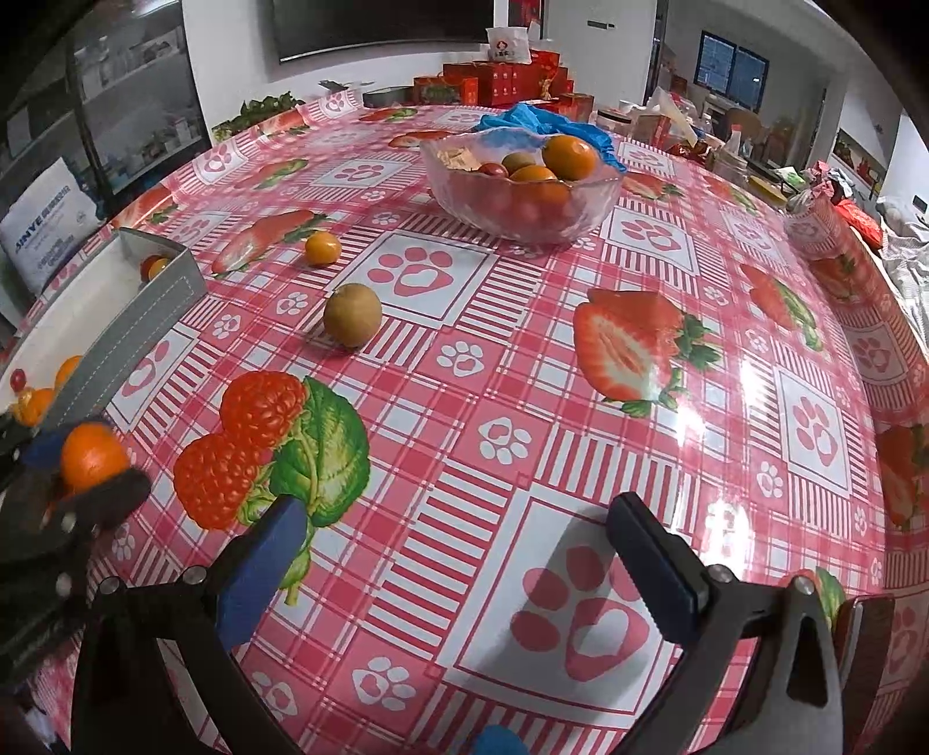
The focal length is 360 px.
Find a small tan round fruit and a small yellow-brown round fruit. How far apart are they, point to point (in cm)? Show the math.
Small tan round fruit: at (514, 161), depth ≈ 21.7 cm
Small yellow-brown round fruit: at (353, 313), depth ≈ 14.0 cm
Gap in the image plane ≈ 16.2 cm
Depth gap = 21.7 - 14.0 = 7.7 cm
Distance = √(gap in the image plane² + depth gap²) = √(16.2² + 7.7²) = 17.9 cm
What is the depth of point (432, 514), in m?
0.114
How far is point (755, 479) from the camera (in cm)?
11.4
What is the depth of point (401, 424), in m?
0.133
